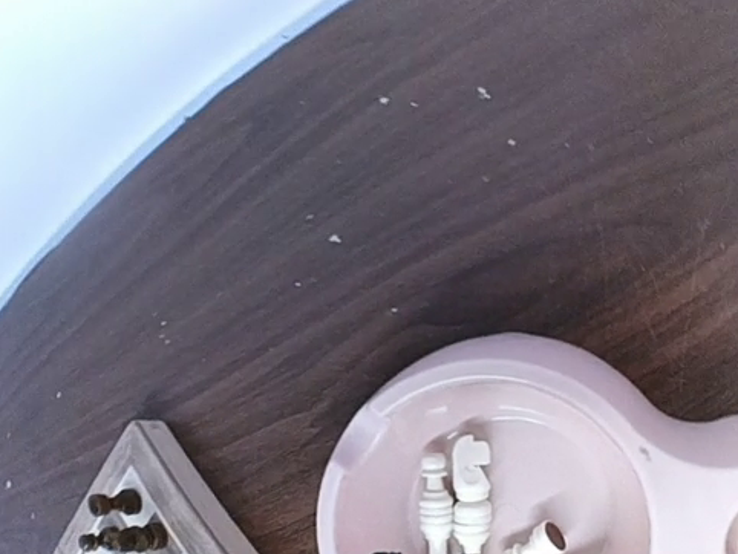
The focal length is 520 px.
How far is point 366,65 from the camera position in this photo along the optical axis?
30.6 cm

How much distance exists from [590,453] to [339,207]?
182 millimetres

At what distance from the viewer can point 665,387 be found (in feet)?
0.633

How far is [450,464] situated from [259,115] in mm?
252

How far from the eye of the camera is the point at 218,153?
34.4 cm

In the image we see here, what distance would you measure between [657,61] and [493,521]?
24.0 centimetres

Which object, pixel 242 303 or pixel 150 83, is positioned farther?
pixel 150 83

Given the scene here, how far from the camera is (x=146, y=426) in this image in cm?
29.1

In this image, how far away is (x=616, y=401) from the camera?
0.158 meters

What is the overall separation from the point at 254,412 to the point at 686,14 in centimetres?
33.0

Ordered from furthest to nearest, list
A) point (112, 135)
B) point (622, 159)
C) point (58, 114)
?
point (112, 135) > point (58, 114) > point (622, 159)

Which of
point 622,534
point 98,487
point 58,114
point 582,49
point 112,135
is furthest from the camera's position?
point 112,135

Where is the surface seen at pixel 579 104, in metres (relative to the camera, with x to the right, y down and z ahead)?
(0.105, -0.089, 0.240)

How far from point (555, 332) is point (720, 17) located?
202 millimetres

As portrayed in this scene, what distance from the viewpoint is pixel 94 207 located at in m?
0.404

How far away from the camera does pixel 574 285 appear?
0.725 feet

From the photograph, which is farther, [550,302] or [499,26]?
[499,26]

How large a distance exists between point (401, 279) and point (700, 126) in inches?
6.70

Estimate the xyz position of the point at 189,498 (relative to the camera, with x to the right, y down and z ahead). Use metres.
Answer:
(-0.103, 0.122, 0.262)

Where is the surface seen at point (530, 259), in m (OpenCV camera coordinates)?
(0.075, -0.009, 0.233)

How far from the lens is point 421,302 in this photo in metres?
0.252

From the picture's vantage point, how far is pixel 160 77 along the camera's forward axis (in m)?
0.359
